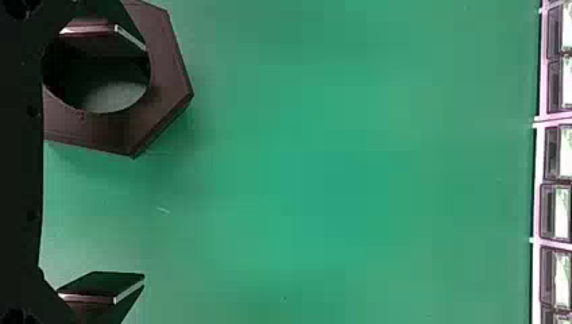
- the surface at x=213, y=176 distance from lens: 0.220 meters
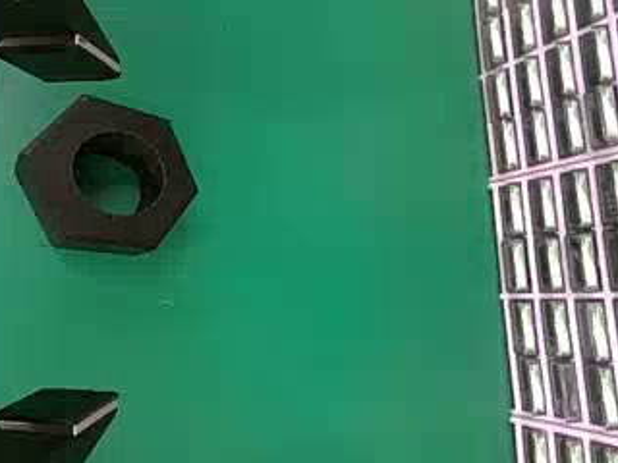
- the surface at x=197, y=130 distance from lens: 0.337 meters
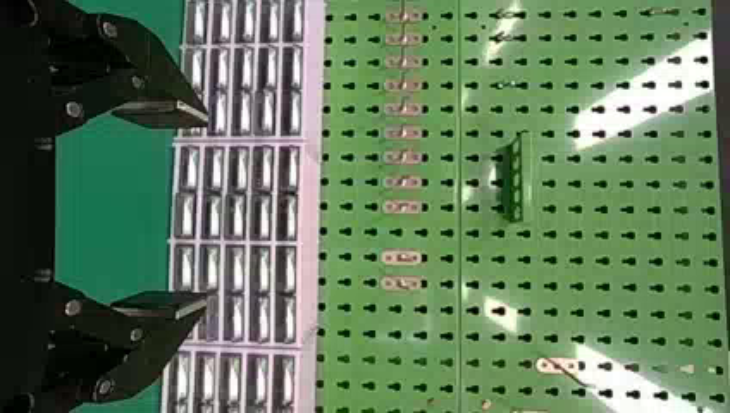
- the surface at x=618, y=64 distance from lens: 0.732 meters
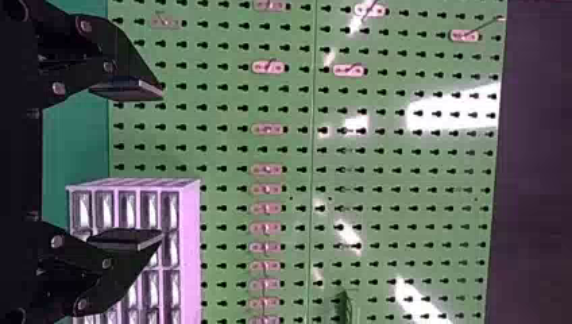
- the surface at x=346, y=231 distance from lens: 0.754 meters
